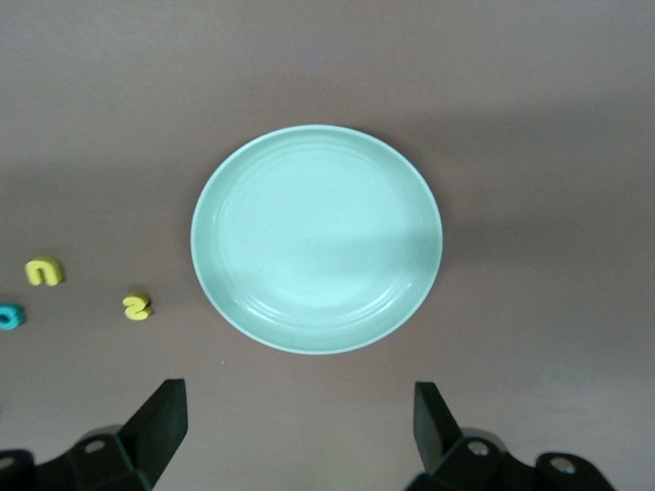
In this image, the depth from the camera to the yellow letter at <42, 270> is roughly 13.5 in.
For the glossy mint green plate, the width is 7.7 in.
